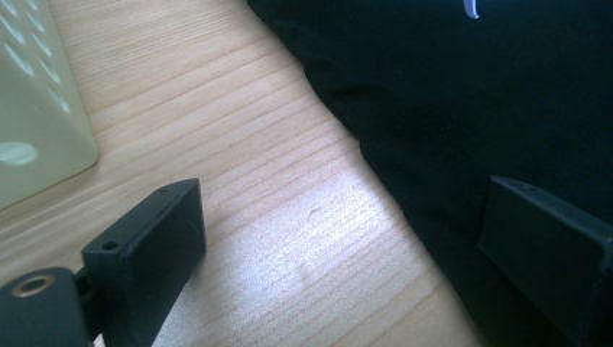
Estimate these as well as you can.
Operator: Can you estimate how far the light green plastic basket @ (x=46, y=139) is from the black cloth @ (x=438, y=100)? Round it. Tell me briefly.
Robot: 13 centimetres
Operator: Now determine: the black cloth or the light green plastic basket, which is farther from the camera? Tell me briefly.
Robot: The black cloth is further away.
